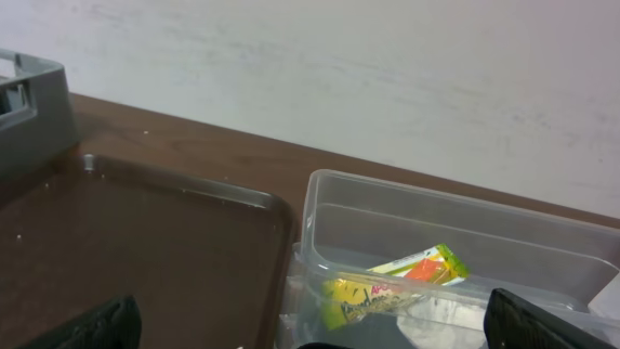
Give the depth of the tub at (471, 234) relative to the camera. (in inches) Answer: 13.6 inches.
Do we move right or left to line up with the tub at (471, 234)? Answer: Hmm, right.
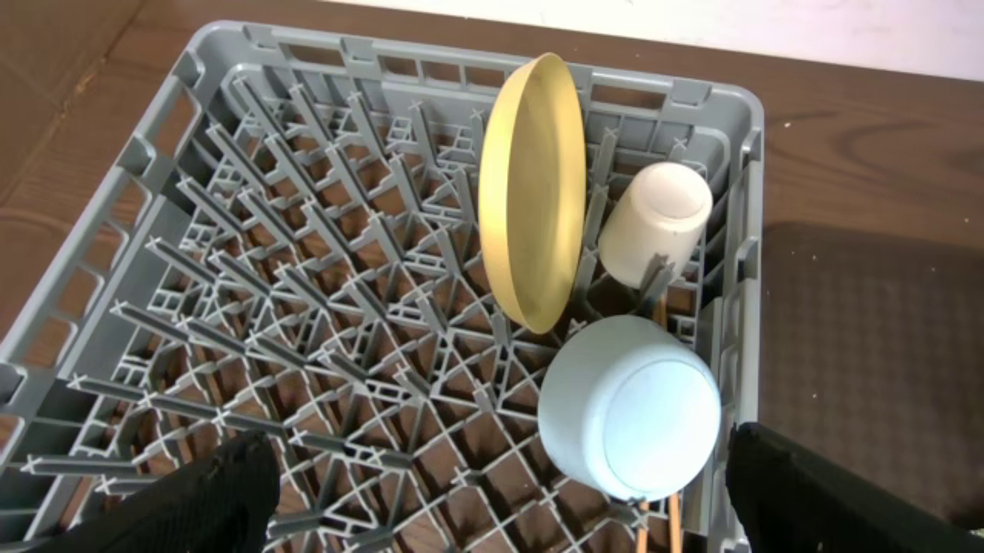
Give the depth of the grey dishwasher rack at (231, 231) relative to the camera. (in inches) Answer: 18.1 inches.
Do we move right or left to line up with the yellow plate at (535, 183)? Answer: Hmm, right.
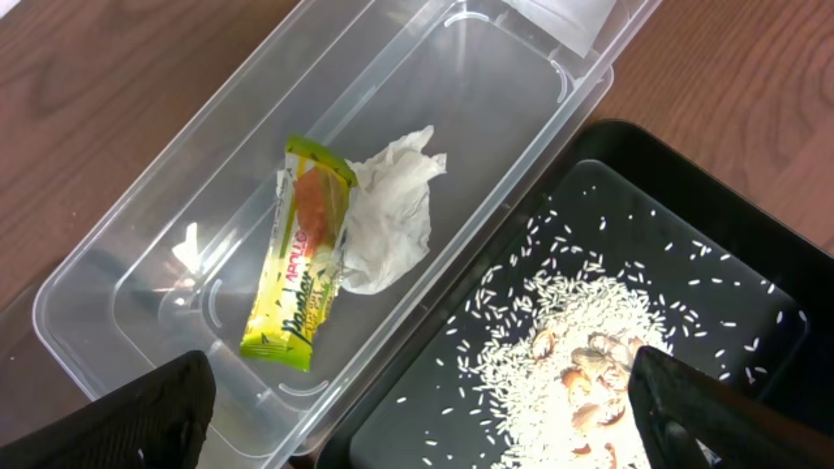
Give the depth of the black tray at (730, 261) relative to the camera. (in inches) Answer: 10.3 inches.
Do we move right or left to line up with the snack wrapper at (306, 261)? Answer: Hmm, left.
